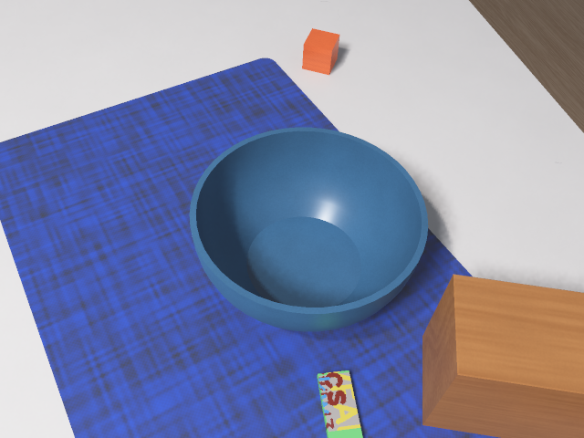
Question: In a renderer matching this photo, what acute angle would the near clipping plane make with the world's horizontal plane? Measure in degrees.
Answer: About 38 degrees.

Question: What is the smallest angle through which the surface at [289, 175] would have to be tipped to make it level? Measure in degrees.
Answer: About 59 degrees.

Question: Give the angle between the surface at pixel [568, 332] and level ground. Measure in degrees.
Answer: About 0 degrees.

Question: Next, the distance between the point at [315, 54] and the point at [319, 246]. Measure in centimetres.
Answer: About 16.0 centimetres.

